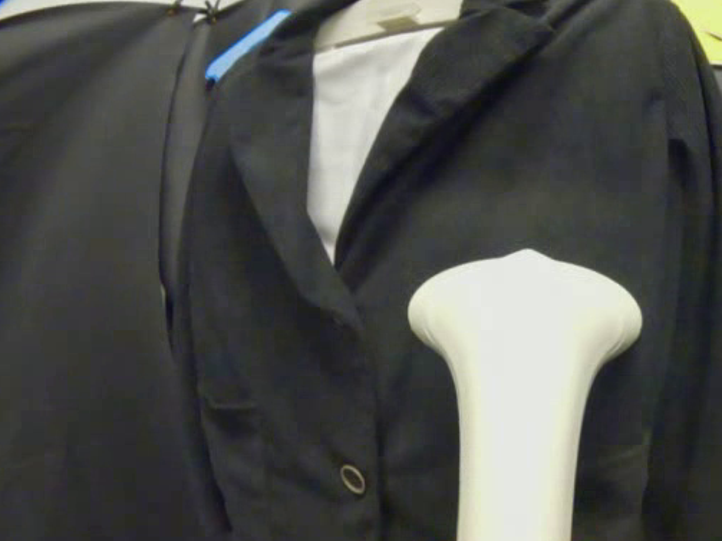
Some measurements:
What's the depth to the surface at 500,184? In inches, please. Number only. 9.5
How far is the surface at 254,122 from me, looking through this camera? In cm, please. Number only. 32.1
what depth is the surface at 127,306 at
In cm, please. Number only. 90.4
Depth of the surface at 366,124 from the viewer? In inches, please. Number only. 11.5
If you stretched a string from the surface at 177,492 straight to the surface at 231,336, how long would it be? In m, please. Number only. 0.867
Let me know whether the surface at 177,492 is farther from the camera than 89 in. No.
